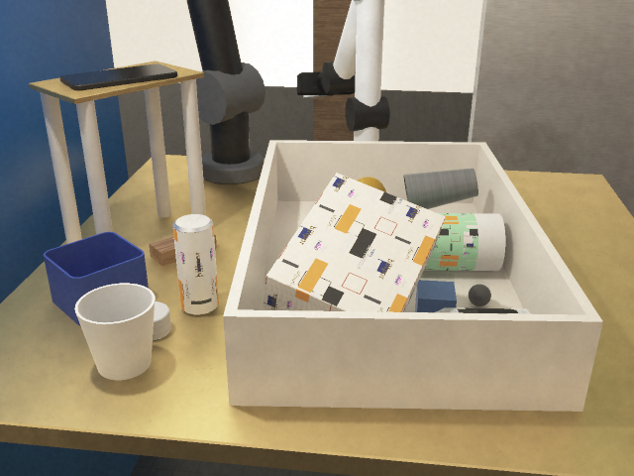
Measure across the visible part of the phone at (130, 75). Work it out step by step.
Real size: about 16.0 cm
Endpoints: (64, 83), (172, 70)
Size in the image = sqrt((172 - 64)^2 + (83 - 70)^2) = 109 px
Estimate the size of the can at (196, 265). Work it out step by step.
Real size: about 14.0 cm
Endpoints: (191, 214), (202, 315)
Size in the image = sqrt((202 - 191)^2 + (315 - 214)^2) = 102 px
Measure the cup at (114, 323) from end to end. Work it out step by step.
Real size: about 11.6 cm
Endpoints: (114, 284), (114, 379)
Size in the image = 379 - 284 = 95 px
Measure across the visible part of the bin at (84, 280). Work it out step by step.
Real size: about 14.1 cm
Endpoints: (50, 292), (145, 261)
Size in the image = sqrt((145 - 50)^2 + (292 - 261)^2) = 100 px
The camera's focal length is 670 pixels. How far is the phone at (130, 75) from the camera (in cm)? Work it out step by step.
Depth = focal length * real size / size in the image = 670 * 16.0 / 109 = 98.3 cm
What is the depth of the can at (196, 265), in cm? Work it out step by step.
Depth = focal length * real size / size in the image = 670 * 14.0 / 102 = 92.0 cm
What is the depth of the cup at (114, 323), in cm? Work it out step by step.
Depth = focal length * real size / size in the image = 670 * 11.6 / 95 = 81.8 cm
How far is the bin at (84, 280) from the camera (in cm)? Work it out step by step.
Depth = focal length * real size / size in the image = 670 * 14.1 / 100 = 94.5 cm
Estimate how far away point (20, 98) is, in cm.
111.2
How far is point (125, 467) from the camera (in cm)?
167.2
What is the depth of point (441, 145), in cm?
123.3
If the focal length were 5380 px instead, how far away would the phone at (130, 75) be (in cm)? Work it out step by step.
Depth = focal length * real size / size in the image = 5380 * 16.0 / 109 = 789.7 cm
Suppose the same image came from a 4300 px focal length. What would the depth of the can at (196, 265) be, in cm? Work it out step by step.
Depth = focal length * real size / size in the image = 4300 * 14.0 / 102 = 590.2 cm
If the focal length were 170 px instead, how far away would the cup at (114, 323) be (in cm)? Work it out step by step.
Depth = focal length * real size / size in the image = 170 * 11.6 / 95 = 20.8 cm
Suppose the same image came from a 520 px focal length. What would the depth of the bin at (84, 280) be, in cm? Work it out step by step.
Depth = focal length * real size / size in the image = 520 * 14.1 / 100 = 73.3 cm
